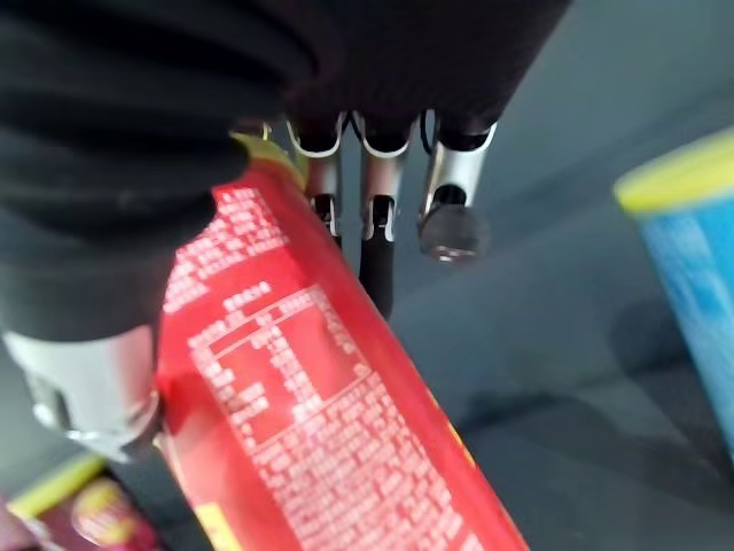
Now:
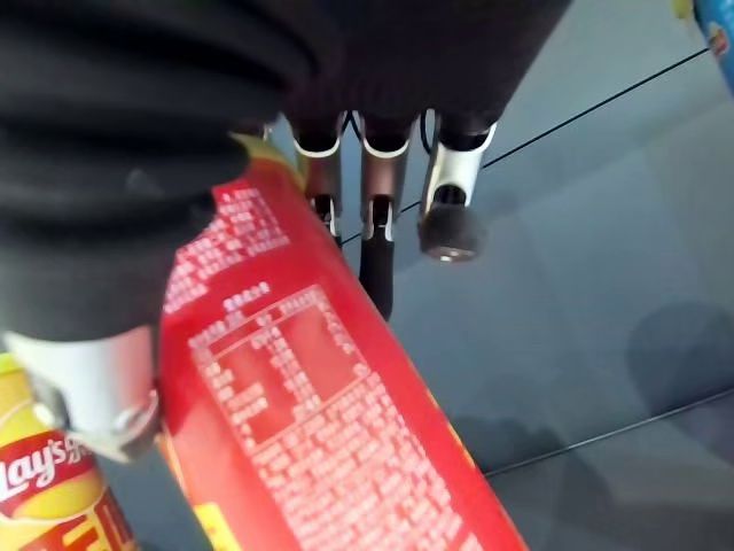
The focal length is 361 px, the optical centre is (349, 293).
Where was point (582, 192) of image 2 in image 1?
[582, 219]
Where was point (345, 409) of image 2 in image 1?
moved
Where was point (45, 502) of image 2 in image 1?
hidden
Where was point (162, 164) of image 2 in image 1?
on the gripper
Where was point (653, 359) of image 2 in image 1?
[633, 339]
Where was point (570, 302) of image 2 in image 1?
[572, 300]
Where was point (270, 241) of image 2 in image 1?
moved
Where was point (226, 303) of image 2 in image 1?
moved
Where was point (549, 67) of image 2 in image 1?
[558, 121]
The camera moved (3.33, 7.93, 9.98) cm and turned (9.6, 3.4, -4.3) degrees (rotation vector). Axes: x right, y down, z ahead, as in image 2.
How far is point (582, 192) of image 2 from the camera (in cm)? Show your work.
In image 1: (582, 219)
Lens distortion: small
With the camera's turn undone = (582, 219) rotated by (-9.6, -3.4, 4.3) degrees = (552, 298)
Shift in y = 298 − 192 = 106 px
Pixels from centre = 298 − 293 = 5 px
Depth = (focal length × move down − pixels from centre × move ahead) / shift = (361 × 7.93 − 5 × 9.98) / 106 = (2862.73 − 49.9) / 106 = 2812.83 / 106 = 26.5 cm
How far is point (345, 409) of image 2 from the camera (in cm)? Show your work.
In image 1: it moved, so can't triangulate
Estimated depth ≈ 8.5 cm
